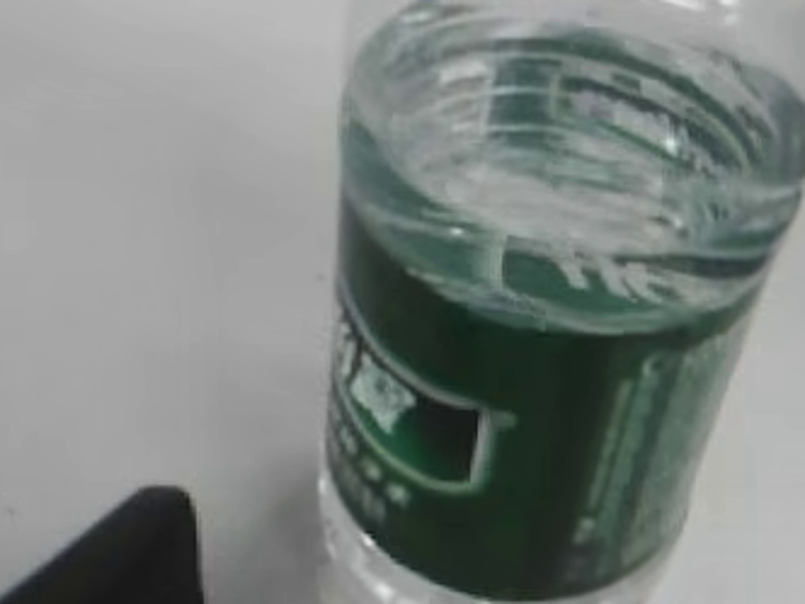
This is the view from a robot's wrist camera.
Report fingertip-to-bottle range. I'd put it at 4.1cm.
